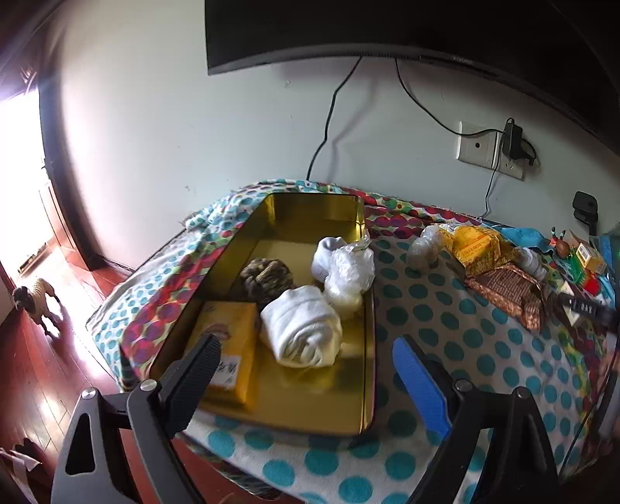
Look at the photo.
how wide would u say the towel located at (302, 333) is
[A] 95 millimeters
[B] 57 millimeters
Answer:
B
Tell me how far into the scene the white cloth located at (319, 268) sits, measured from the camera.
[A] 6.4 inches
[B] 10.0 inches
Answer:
B
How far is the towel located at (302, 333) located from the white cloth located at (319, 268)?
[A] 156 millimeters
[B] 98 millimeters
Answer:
B
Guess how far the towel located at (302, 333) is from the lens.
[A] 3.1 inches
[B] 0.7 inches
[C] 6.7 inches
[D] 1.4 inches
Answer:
C
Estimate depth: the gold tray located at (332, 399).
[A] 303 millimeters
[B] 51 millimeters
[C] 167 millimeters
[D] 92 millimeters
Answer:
C
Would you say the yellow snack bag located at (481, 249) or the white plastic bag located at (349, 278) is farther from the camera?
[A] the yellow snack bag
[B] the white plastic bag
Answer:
A
